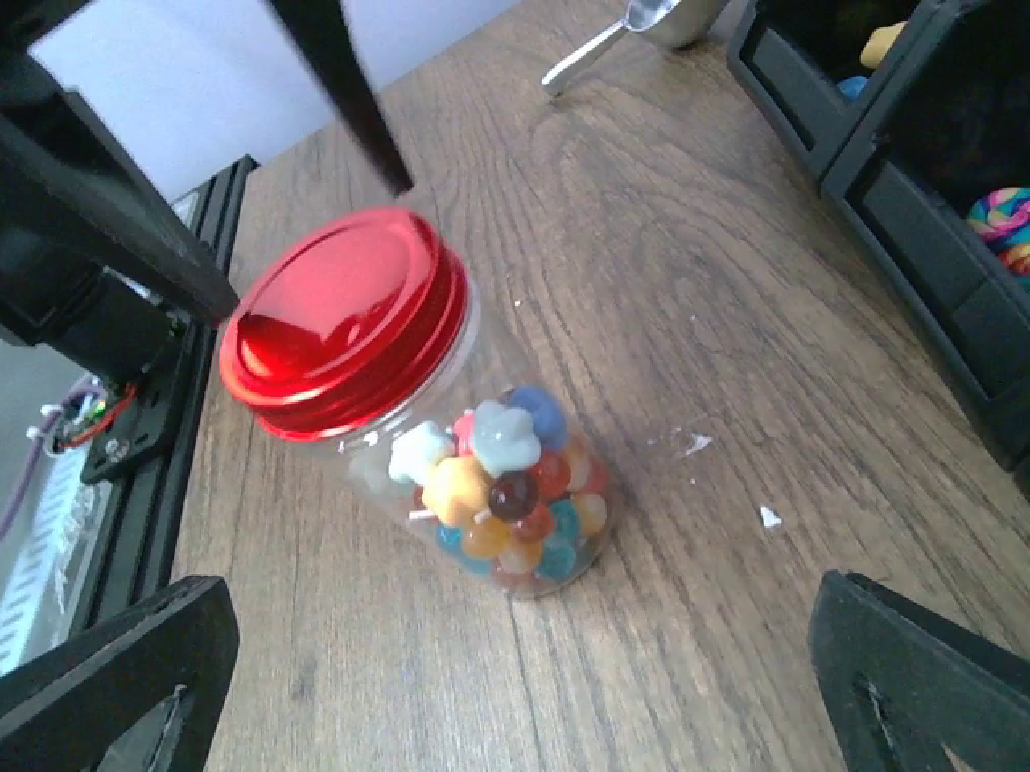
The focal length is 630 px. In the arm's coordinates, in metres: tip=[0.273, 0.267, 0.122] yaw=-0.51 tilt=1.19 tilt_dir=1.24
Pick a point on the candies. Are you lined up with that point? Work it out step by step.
Candies: pixel (498, 491)
Going straight down, the gripper lands at: (682, 752)
Gap right in the image: about -0.028 m
Gap up in the image: about 0.053 m
Image right, in the arm's axes = (cos(yaw), sin(yaw)) = (cos(-0.51), sin(-0.51)) = (0.873, -0.488)
Image up, in the arm's axes = (-sin(yaw), cos(yaw)) = (0.488, 0.873)
Move = gap right * image right + gap up * image up = -0.028 * (0.873, -0.488) + 0.053 * (0.488, 0.873) = (0.001, 0.060) m
Goal = tip + move = (0.273, 0.267) + (0.001, 0.060) = (0.274, 0.327) m
Length of the move = sqrt(0.001^2 + 0.060^2) = 0.060 m
Lined up (within 0.02 m)? 0.060 >= 0.02, so no
